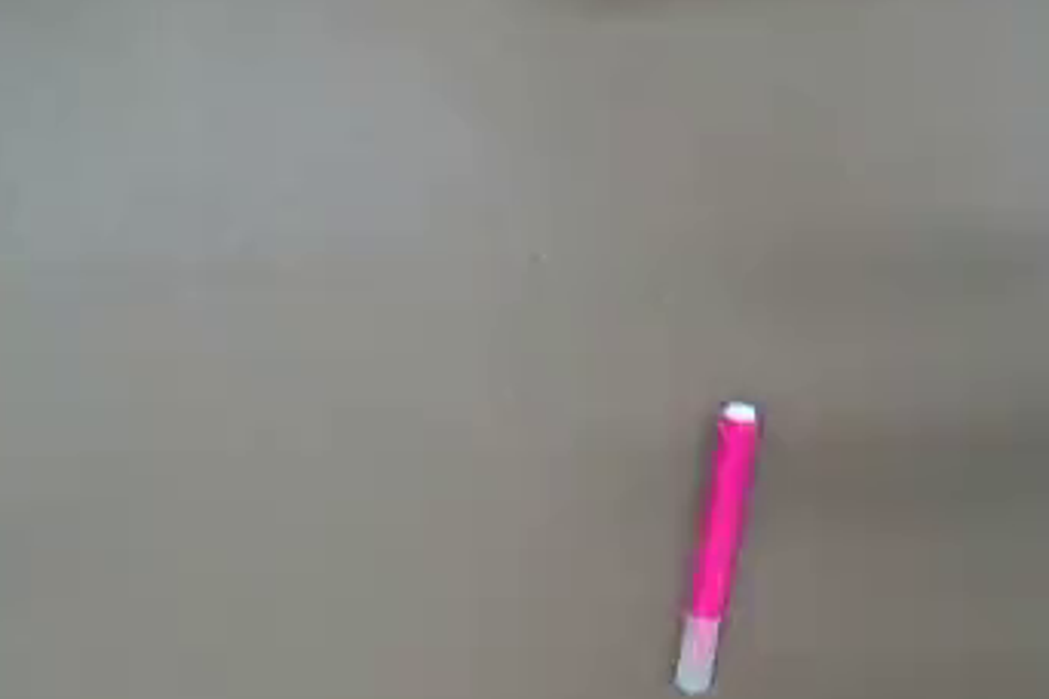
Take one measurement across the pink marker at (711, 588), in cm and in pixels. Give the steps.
Actual span ≈ 13.6 cm
Edge pixels: (693, 695), (743, 402)
Span in the image = √((743 − 693)² + (695 − 402)²) = 297 px
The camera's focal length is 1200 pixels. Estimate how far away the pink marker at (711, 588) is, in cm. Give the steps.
Depth = focal length × actual span ÷ span in the image = 1200 × 13.6 ÷ 297 = 54.9 cm
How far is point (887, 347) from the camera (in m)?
0.53
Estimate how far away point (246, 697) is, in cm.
54.7
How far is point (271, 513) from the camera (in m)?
0.54
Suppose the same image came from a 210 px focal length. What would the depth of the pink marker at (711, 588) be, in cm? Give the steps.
Depth = focal length × actual span ÷ span in the image = 210 × 13.6 ÷ 297 = 9.6 cm
